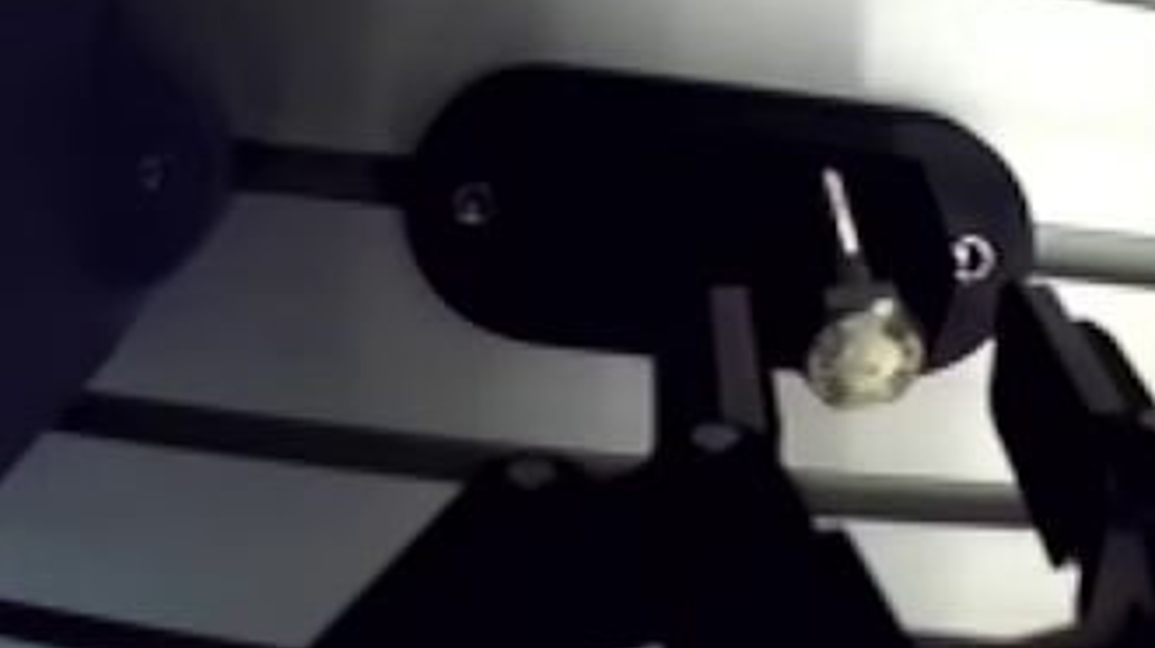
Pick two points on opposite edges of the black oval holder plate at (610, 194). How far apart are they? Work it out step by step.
Real span ≈ 10.3 cm
Opposite edges: (409, 188), (1031, 262)
Span in pixels = sqrt((1031 - 409)^2 + (262 - 188)^2) = 626 px
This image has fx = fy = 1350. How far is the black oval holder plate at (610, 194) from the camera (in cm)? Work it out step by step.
Depth = focal length * real span / span in pixels = 1350 * 10.3 / 626 = 22.2 cm
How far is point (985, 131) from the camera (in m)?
0.224
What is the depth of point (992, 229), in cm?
21.7
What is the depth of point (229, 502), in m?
0.237
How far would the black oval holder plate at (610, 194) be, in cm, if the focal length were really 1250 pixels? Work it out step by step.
Depth = focal length * real span / span in pixels = 1250 * 10.3 / 626 = 20.6 cm
